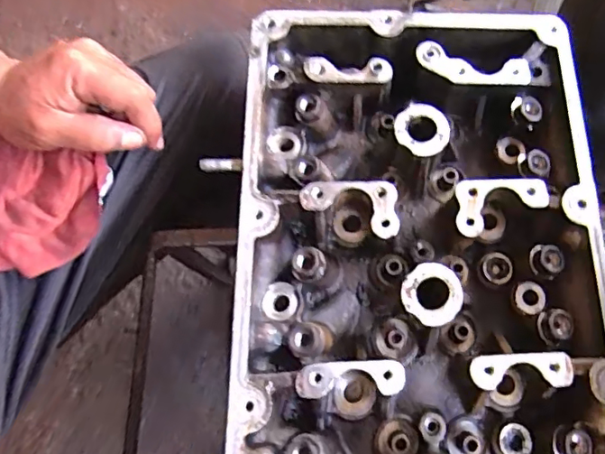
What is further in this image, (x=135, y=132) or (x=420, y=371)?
(x=135, y=132)

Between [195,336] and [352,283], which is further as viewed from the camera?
[195,336]

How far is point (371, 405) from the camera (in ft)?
1.099

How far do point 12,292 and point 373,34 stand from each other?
0.324m

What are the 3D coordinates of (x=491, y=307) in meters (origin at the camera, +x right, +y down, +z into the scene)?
(0.128, 0.054, 0.348)

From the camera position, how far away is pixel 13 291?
1.455 feet

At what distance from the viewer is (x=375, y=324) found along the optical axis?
0.357m

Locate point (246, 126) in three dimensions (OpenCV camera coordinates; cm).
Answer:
(-3.3, -6.4, 34.3)

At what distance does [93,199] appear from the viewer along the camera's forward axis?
418mm

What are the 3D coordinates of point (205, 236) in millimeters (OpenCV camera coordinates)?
(-74, 6, 454)

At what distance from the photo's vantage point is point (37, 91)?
374mm

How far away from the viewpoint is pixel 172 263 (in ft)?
2.896

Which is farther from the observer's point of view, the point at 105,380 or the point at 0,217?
the point at 105,380

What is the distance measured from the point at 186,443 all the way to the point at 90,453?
134mm

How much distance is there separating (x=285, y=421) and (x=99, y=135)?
0.221 meters

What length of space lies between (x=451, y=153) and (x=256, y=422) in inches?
8.38

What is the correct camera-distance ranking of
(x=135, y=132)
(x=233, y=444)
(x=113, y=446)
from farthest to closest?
(x=113, y=446) → (x=135, y=132) → (x=233, y=444)

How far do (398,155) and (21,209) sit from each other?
26.8 centimetres

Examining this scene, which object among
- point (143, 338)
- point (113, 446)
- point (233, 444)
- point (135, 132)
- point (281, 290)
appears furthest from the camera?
point (113, 446)

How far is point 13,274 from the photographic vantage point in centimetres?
44.2

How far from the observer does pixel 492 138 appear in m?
0.375

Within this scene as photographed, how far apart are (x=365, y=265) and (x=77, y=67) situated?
230mm

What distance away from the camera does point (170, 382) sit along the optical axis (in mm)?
811
